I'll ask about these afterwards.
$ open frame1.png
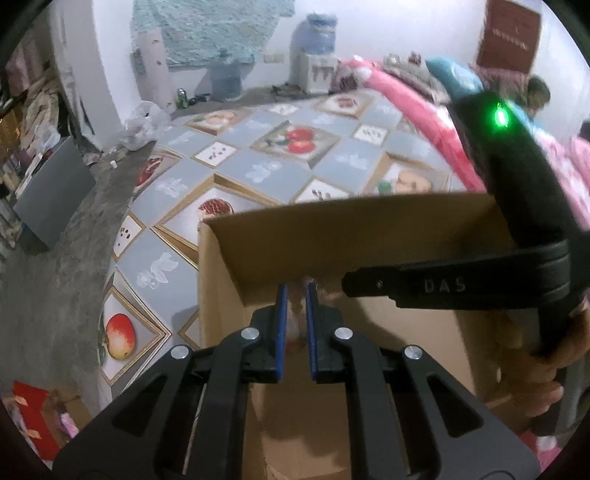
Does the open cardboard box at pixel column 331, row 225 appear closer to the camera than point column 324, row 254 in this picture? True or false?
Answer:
True.
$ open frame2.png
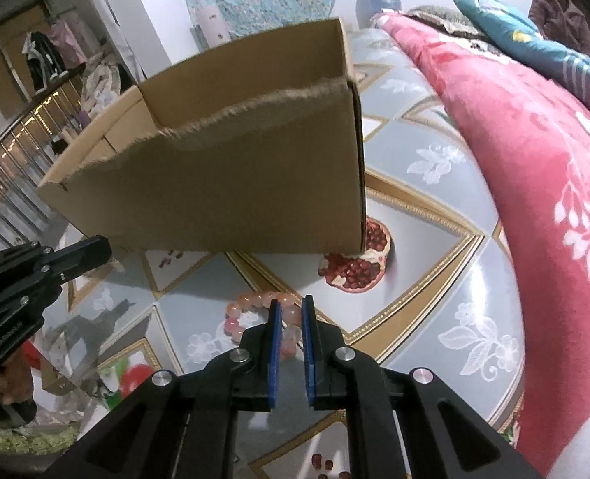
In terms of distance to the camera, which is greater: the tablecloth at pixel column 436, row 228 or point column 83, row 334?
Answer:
Point column 83, row 334.
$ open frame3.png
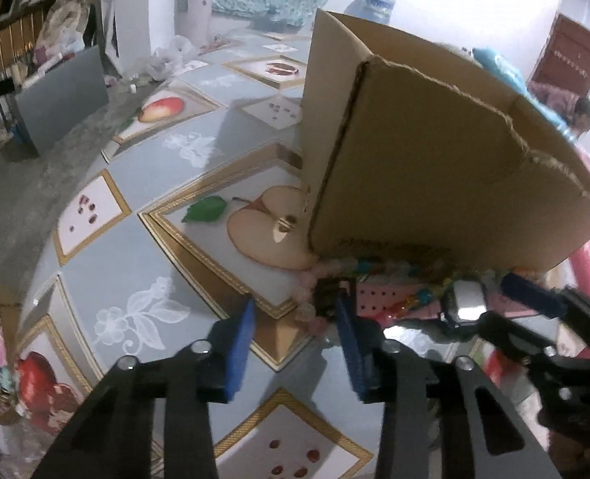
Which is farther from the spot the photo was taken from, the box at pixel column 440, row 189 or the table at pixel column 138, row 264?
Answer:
The table.
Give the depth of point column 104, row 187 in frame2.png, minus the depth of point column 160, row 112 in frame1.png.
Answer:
-1170 mm.
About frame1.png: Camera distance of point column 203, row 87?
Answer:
1548 mm.
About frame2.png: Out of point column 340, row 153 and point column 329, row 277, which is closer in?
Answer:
Point column 340, row 153.
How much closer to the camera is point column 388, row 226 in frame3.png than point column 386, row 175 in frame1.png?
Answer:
210 mm.
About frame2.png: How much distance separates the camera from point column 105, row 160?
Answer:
108 mm.
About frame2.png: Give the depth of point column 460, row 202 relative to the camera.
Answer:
151 mm.
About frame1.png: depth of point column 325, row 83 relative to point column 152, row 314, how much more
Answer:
1392 mm.
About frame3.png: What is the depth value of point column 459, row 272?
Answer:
158 mm.
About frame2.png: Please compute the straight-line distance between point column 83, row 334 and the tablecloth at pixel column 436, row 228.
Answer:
323 mm.
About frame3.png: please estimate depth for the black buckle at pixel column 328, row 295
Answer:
135 mm.
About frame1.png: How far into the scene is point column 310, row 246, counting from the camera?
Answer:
193 mm.
